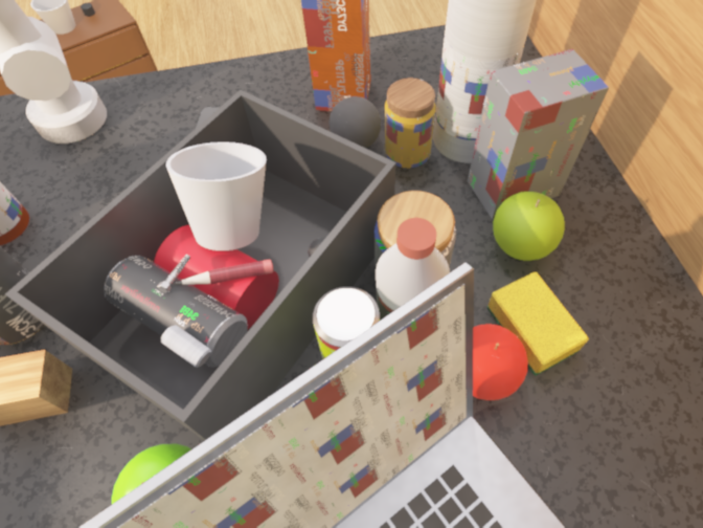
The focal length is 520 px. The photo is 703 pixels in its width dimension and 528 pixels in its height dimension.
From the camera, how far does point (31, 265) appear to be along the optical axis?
614mm

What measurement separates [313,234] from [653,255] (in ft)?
1.313

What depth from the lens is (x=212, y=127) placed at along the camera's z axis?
559 mm

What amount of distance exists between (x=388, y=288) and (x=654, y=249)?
36.7 cm

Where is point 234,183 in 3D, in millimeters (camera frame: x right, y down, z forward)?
(-103, -71, 469)

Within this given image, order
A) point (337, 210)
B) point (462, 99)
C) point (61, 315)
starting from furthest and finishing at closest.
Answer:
point (337, 210) > point (462, 99) > point (61, 315)

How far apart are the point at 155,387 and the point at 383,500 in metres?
0.249

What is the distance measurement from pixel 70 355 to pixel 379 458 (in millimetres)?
346

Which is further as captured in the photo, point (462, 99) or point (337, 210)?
point (337, 210)

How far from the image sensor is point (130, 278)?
49.1 centimetres

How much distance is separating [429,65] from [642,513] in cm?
63.3

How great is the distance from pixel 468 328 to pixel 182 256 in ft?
0.982

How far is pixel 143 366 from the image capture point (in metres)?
0.539

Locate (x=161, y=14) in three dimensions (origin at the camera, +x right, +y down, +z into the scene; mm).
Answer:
(-832, -1101, 2344)

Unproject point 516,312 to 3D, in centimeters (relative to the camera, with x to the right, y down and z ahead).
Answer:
(16.8, 4.9, 51.2)

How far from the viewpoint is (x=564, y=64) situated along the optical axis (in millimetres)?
508

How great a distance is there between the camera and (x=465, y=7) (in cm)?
50.0

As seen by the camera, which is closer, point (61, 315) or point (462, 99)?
point (61, 315)

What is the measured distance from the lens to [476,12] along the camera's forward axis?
0.494 m

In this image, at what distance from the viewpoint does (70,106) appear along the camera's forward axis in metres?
0.692

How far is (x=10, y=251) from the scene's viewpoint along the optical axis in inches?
24.60

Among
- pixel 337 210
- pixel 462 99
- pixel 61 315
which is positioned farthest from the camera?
pixel 337 210
